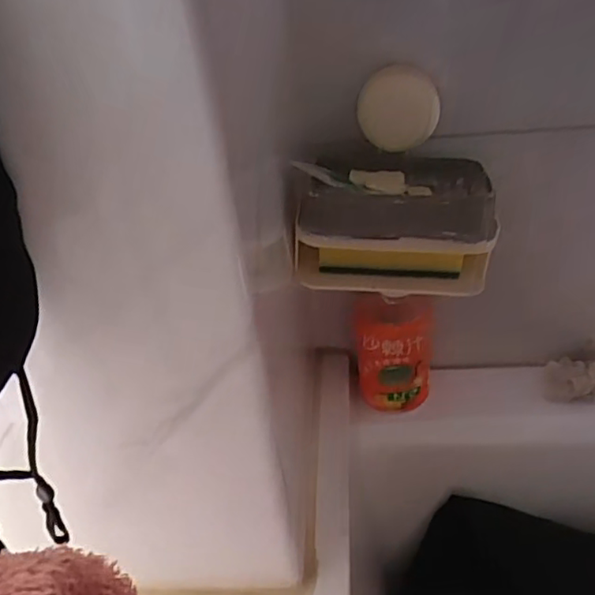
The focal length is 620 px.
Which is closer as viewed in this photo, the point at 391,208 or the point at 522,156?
the point at 391,208

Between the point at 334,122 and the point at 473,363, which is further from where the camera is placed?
the point at 473,363

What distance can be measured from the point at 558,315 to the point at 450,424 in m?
0.138

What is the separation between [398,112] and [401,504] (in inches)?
13.03

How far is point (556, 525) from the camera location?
0.534m

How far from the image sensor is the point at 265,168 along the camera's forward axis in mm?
396

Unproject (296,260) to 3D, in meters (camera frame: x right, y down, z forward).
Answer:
(-0.001, -0.026, 0.421)

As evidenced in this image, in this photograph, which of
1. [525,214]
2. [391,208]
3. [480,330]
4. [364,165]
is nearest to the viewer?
[391,208]

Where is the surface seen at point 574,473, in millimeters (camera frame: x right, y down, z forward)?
(236, 150, 526)

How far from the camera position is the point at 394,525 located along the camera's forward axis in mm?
542

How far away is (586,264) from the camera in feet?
1.722

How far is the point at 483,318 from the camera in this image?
0.555 meters

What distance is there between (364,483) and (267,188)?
281mm

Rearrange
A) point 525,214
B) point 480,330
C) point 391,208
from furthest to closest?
point 480,330
point 525,214
point 391,208

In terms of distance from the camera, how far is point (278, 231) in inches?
15.96

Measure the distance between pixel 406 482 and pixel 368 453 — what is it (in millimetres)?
44

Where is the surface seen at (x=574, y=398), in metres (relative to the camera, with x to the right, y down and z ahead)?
(0.233, 0.085, 0.520)

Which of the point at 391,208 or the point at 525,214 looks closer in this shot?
the point at 391,208

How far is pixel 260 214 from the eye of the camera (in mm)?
398

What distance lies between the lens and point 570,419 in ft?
1.715

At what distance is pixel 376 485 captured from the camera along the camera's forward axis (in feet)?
1.760

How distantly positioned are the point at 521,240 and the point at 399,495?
0.242 meters

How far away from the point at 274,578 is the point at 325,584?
0.112 feet
